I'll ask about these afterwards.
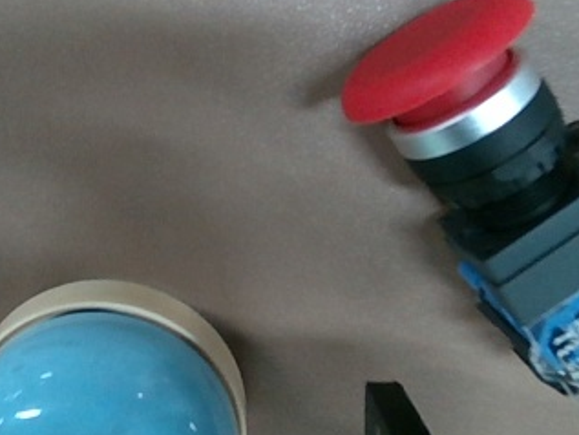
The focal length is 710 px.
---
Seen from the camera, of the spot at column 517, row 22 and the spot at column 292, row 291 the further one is the spot at column 292, row 291.
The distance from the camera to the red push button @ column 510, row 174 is 12.9 centimetres.
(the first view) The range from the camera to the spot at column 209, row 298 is 16.1 centimetres.
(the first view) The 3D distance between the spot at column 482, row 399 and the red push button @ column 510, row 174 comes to 6.7 centimetres.
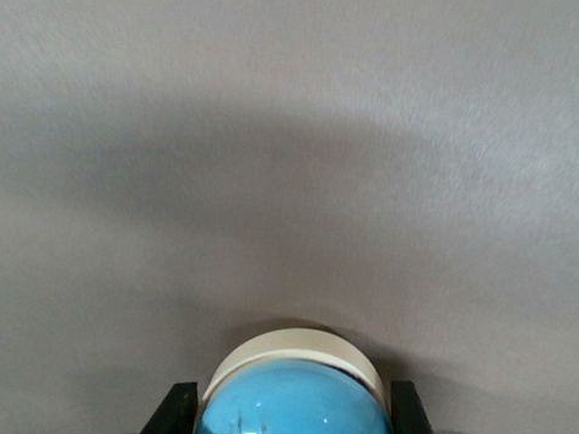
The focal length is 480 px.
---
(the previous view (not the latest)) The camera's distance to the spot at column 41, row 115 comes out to 14.6 centimetres.
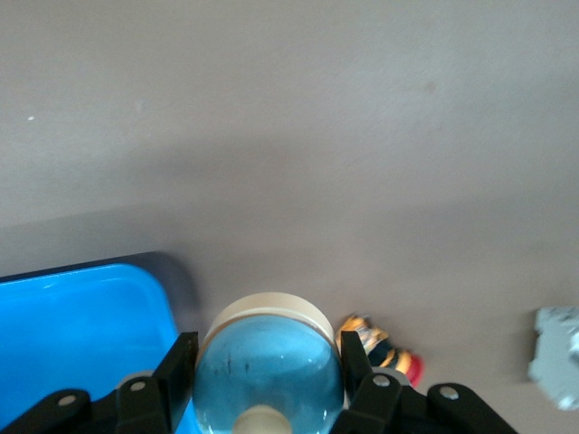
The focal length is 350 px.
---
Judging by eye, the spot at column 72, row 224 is 31.1 centimetres from the camera.
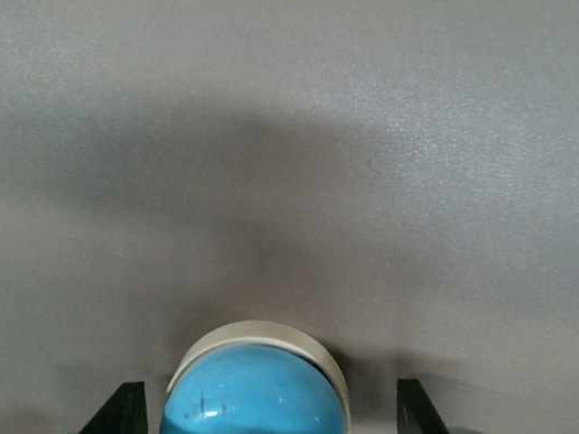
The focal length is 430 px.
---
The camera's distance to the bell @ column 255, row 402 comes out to 12.0 centimetres.
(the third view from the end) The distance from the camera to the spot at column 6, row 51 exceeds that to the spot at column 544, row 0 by 2.3 centimetres.
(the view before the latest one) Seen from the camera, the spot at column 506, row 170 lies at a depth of 29.6 centimetres.
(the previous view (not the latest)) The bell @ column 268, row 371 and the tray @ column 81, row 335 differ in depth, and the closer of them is the bell.
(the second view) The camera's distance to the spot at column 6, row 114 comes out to 16.2 centimetres.
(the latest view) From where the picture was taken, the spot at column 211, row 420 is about 11.9 centimetres away.
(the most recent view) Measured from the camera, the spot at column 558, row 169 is 13.3 centimetres away.
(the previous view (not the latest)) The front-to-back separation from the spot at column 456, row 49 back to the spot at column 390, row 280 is 5.0 centimetres.
